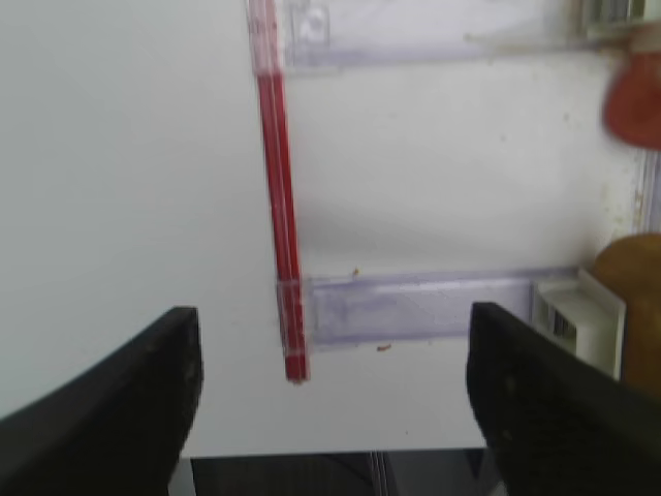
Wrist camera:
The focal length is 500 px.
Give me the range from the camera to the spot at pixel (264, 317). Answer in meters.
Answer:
about 0.25 meters
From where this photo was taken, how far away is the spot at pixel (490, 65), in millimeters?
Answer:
about 215 millimeters
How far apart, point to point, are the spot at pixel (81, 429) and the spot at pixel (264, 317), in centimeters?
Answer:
about 18 centimeters
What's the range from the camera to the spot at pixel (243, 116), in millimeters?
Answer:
about 222 millimeters
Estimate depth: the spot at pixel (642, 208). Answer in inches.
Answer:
about 9 inches
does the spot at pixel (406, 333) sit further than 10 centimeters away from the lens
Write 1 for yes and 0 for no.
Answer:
1
